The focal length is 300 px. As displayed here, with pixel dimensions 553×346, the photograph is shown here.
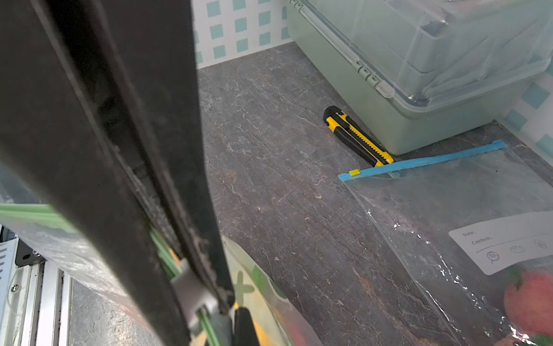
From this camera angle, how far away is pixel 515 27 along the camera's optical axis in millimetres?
397

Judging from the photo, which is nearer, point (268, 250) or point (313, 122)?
point (268, 250)

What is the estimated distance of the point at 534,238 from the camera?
37.2cm

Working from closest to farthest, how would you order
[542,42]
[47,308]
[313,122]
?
[47,308] < [542,42] < [313,122]

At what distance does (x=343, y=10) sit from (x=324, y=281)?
1.260ft

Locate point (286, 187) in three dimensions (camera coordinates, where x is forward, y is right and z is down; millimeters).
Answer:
(482, 12, 20)

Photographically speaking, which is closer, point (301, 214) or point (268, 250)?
point (268, 250)

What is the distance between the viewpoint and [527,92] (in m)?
0.56

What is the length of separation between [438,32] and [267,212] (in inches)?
11.57

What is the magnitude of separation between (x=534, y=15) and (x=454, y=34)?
105 millimetres

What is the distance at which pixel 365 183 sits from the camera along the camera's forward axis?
0.48 metres

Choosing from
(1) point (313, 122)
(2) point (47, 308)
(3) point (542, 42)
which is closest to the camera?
(2) point (47, 308)

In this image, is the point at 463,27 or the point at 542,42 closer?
the point at 463,27

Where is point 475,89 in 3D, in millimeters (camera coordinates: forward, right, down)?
(439, 256, -103)

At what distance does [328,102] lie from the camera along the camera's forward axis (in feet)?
1.95

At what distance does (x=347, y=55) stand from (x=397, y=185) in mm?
204

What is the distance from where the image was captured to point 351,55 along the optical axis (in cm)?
49.3

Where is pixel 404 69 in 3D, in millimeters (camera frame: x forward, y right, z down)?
(418, 161, -125)

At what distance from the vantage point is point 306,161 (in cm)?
51.1

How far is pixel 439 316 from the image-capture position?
382mm

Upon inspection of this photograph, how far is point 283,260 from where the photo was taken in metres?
0.41

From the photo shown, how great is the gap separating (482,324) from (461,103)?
0.26 m

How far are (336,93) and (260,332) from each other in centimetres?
50.7
